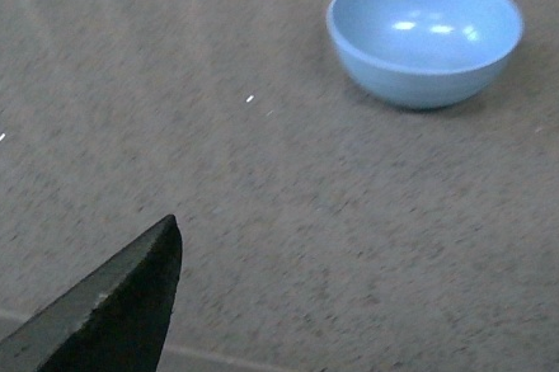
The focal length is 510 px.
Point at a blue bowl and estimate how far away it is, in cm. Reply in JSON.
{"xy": [422, 37], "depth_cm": 41.4}
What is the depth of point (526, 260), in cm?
27.0
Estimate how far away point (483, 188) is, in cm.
30.8
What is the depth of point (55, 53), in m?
0.428
